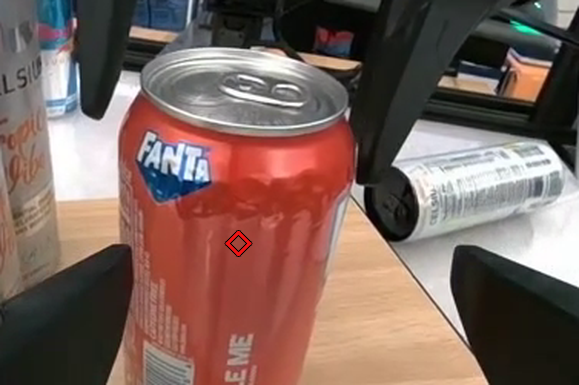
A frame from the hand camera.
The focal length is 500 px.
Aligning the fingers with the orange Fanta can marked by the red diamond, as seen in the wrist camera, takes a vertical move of 0.3 centimetres up.
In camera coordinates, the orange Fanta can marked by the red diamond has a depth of 11.2 centimetres.
